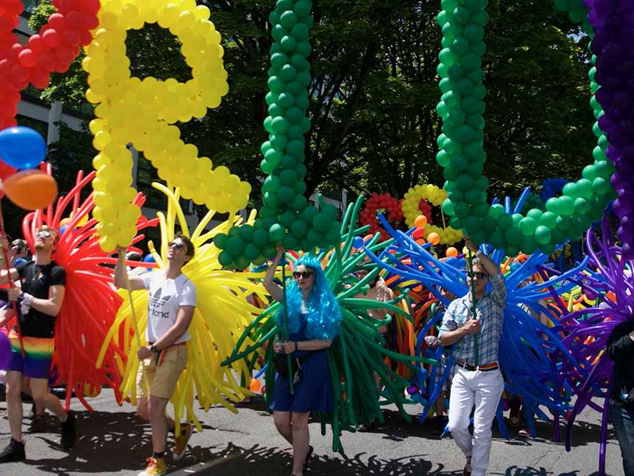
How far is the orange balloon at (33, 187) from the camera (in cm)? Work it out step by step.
Endpoints: (2, 189), (57, 189)
Real span: about 16.1 cm
Span in pixels = 57 - 2 = 55 px
Focal length: about 760 px
Distance = focal length * real span / span in pixels = 760 * 16.1 / 55 = 222.5 cm
